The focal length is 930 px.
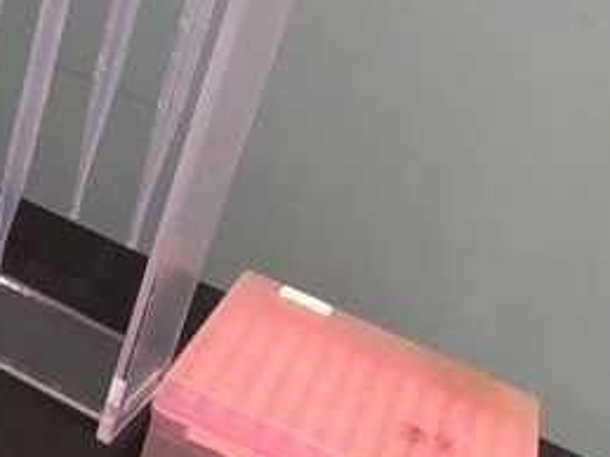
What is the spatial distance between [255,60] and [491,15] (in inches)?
15.42

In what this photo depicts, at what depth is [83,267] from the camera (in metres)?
0.394

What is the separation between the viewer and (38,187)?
30.69 inches

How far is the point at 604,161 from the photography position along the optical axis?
645 mm

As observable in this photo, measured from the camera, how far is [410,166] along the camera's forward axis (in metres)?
0.684

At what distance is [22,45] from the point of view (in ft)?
2.404

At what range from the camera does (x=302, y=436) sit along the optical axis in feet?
0.860

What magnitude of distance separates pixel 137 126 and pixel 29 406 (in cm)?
44.3

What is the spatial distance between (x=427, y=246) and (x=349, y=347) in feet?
1.317

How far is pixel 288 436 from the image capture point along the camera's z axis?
262 mm

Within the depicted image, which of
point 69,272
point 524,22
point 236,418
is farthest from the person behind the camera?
point 524,22

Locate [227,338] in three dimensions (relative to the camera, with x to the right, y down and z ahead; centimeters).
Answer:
(-2.5, 3.5, 29.2)

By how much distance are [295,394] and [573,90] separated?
422mm

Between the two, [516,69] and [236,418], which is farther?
[516,69]

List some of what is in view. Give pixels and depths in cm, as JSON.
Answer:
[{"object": "tube", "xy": [180, 95], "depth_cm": 29.1}]

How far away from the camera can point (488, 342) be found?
719 millimetres

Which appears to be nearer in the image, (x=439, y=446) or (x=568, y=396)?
(x=439, y=446)

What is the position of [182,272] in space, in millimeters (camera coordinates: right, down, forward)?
(-41, 15, 309)
